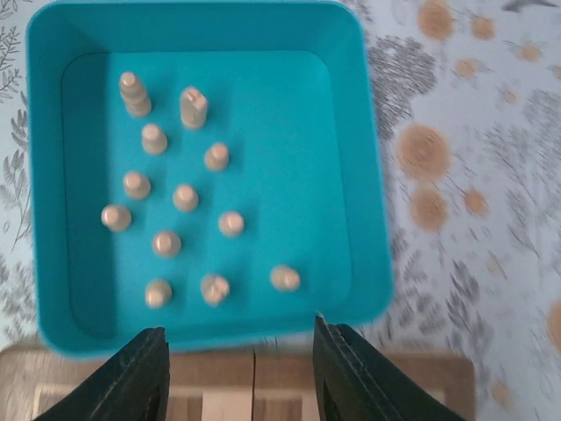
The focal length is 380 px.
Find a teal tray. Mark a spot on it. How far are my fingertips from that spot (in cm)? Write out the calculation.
Where the fingertips would meet: pixel (249, 347), depth ≈ 9.5 cm
Teal tray: pixel (269, 54), depth ≈ 26.4 cm
Forward = object depth - fingertip depth = 26.4 - 9.5 = 16.9 cm
Right of the fingertips ≈ 1.8 cm
Down from the fingertips ≈ -14.6 cm
Straight-line distance = sqrt(forward^2 + right^2 + down^2) = sqrt(16.9^2 + 1.8^2 + (-14.6)^2) = 22.4 cm
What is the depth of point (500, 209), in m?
0.28
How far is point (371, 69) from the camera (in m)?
0.28
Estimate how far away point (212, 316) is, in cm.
24.1
